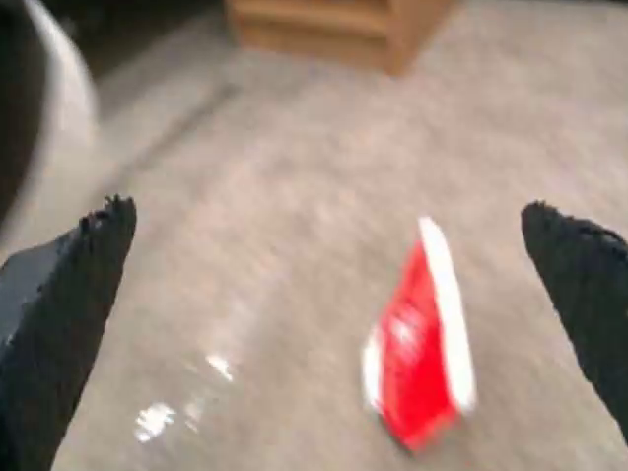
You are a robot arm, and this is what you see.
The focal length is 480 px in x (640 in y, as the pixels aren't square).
Of the carton at (418, 337) and point (450, 2), the camera is farther from point (450, 2).
From the lens, point (457, 393) is about 14.5in away.
Seen from the camera, of point (598, 50) and point (412, 461) the further one is point (598, 50).
The estimated depth of point (174, 153) from the camera is 31.4in.
